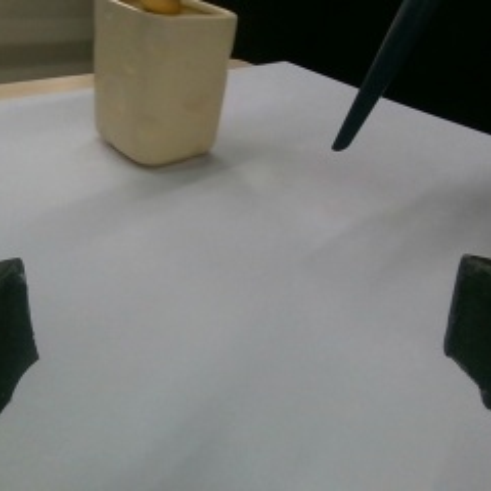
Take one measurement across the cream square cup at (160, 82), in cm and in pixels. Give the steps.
True size ≈ 9.7 cm
Endpoints: (95, 82), (226, 82)
Size in the image = 226 − 95 = 131 px
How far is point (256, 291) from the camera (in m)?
0.24
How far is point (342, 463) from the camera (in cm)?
17.1
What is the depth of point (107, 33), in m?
0.30
